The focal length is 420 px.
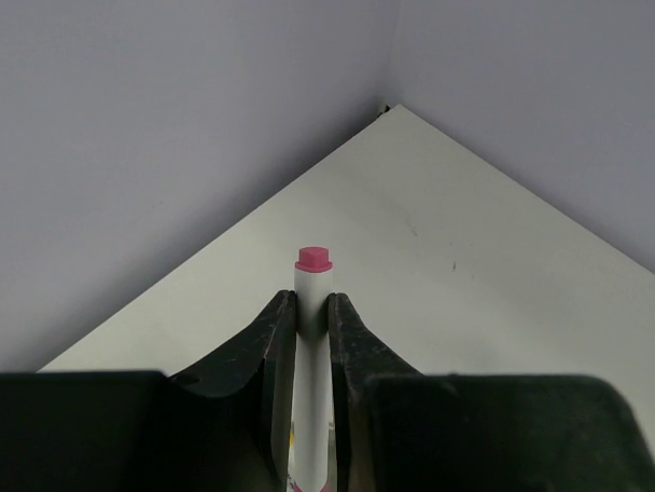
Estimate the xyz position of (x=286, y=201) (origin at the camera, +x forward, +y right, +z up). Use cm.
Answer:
(43.2, -4.2, 4.5)

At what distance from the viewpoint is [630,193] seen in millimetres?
378

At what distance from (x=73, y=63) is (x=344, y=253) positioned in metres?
0.255

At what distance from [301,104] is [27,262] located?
264 mm

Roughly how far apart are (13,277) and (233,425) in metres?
0.312

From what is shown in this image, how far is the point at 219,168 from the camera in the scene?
37.8cm

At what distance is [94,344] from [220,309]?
106mm

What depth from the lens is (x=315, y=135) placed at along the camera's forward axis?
465 millimetres

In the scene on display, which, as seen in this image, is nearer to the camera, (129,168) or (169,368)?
(129,168)

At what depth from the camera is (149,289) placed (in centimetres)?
37.4

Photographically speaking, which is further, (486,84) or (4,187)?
(486,84)

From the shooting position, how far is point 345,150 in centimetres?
47.4

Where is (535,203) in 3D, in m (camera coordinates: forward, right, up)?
(0.448, 0.223, 0.045)

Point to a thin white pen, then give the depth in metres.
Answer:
[312, 344], 0.136 metres

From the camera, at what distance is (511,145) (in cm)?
43.4

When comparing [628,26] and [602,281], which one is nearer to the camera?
[628,26]

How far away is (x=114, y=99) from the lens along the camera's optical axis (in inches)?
10.31

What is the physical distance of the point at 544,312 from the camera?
0.382 metres
